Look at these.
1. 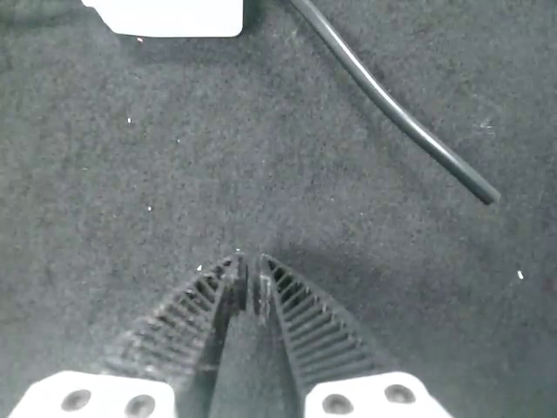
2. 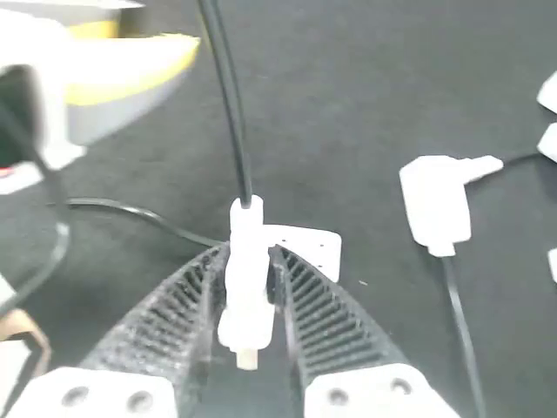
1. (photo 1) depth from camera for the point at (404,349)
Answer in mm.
Approximately 130 millimeters.
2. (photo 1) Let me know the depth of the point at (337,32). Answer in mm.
The camera is 139 millimeters from the point at (337,32).
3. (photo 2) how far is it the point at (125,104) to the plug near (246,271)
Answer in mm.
Best guess: 71 millimeters.
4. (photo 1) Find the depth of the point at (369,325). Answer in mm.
It's about 127 millimeters away.
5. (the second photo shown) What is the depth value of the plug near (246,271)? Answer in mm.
Close to 122 millimeters.
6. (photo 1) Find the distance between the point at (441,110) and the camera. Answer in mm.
Depth: 137 millimeters.
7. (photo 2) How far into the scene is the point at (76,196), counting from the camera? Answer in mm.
The point at (76,196) sits about 249 millimeters away.
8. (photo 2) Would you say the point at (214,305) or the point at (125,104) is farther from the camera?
The point at (125,104) sits farther back.
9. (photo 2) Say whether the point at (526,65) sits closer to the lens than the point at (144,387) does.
Nope.
